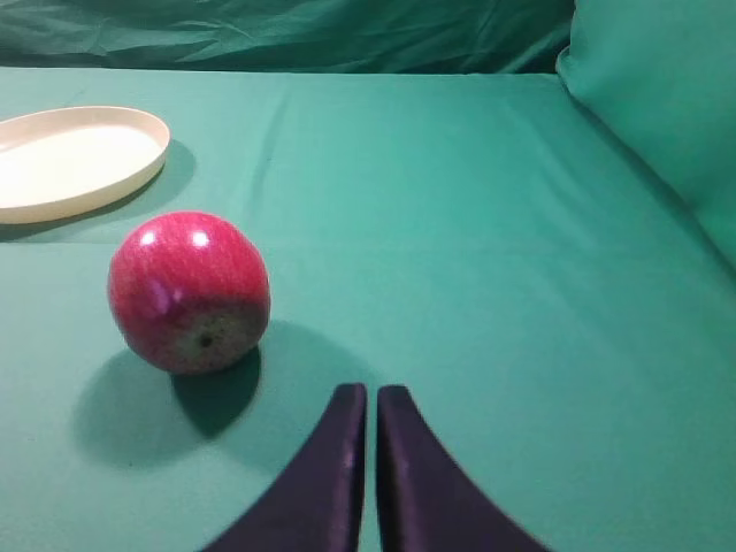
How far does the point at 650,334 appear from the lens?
12.89 inches

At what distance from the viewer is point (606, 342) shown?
1.060ft

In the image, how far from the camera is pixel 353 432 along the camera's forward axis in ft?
0.312

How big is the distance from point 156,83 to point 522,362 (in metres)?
0.538

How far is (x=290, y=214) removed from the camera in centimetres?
43.4

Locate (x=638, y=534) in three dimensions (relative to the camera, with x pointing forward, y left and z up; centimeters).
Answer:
(23.7, -11.2, -11.1)

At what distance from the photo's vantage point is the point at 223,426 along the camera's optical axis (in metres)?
0.283

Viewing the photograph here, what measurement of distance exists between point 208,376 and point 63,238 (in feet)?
0.612

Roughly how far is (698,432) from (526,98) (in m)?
0.420

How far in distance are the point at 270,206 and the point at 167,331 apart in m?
0.196

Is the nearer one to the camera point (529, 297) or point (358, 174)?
point (529, 297)

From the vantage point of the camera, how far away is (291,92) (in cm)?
62.8

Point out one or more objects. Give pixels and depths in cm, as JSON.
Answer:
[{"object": "yellow plate", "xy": [69, 162], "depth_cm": 49.9}, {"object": "apple", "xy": [188, 292], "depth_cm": 26.0}, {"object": "green table", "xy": [460, 254], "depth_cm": 39.1}]

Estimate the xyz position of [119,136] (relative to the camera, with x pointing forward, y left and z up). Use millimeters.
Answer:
(535, 232, 122)

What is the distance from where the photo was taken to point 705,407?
28.6 centimetres

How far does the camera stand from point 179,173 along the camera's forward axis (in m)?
0.486

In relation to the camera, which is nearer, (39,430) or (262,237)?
(39,430)
